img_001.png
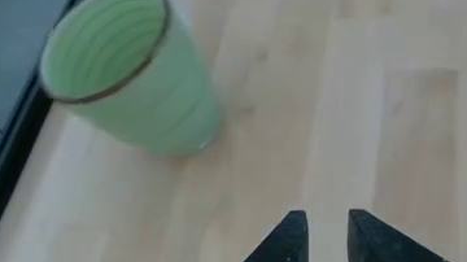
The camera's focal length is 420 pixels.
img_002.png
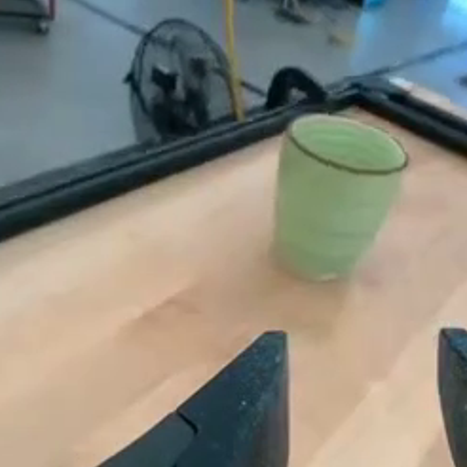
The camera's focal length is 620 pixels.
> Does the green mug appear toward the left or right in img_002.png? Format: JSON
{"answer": "right"}
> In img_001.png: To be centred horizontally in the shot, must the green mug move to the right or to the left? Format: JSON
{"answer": "right"}
